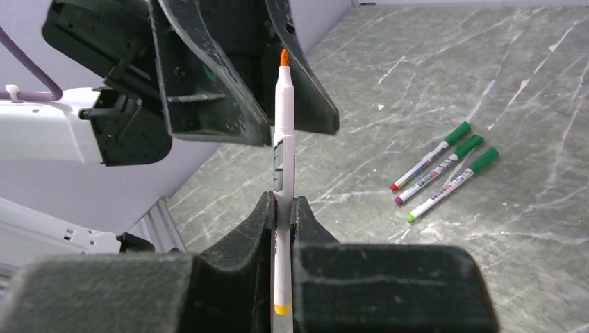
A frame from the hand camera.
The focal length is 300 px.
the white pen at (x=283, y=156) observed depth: 13.4 centimetres
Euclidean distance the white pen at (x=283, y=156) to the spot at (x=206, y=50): 7.2 centimetres
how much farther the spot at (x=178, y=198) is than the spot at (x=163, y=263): 67.1 centimetres
